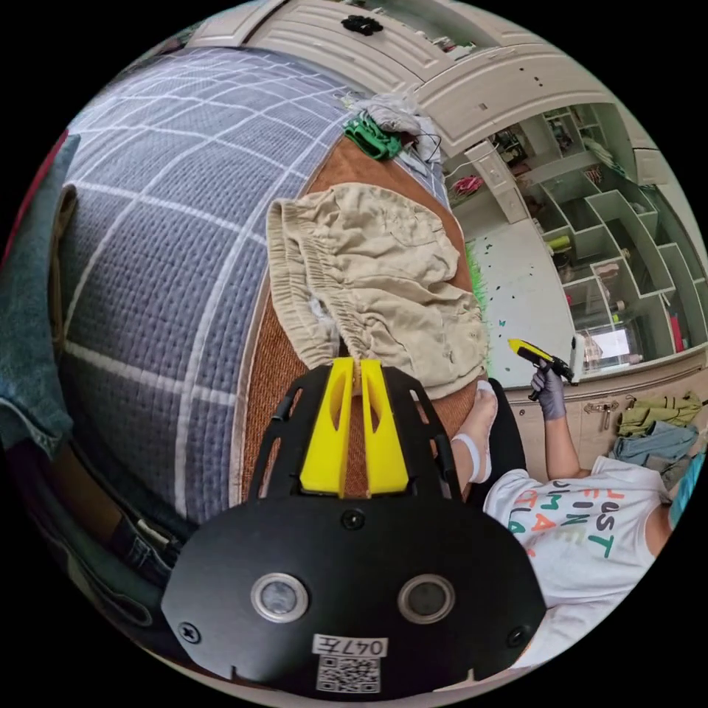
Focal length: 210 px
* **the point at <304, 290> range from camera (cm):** 38.1
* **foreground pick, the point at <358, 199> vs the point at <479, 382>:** point at <358, 199>
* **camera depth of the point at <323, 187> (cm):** 49.4
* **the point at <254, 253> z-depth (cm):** 34.4
